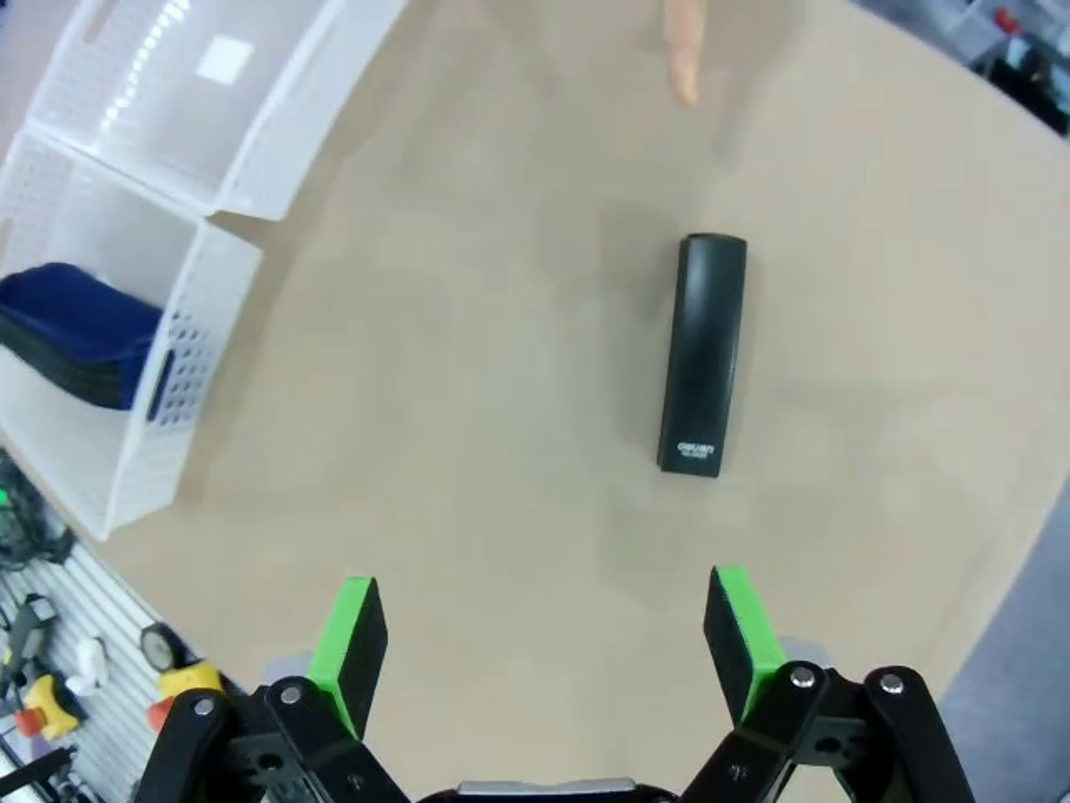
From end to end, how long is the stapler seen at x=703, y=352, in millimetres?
roughly 110 millimetres
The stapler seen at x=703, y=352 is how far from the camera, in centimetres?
roughly 26.2 centimetres
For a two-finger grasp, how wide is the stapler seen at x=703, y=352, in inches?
roughly 1.2 inches
